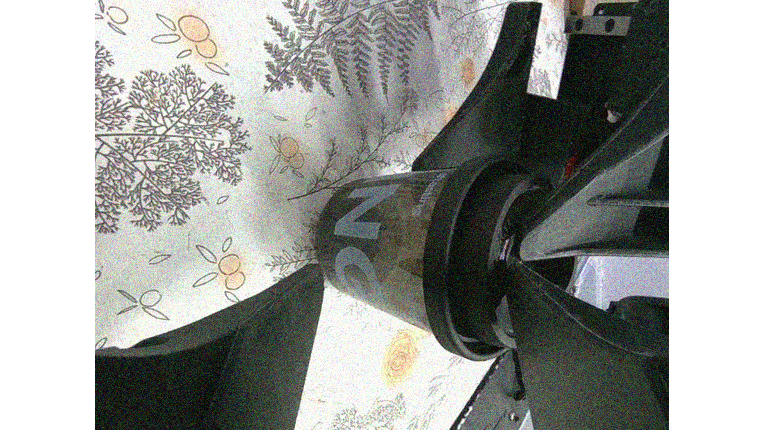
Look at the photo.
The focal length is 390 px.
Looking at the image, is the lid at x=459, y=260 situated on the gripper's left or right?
right
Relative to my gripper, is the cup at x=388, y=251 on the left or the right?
left
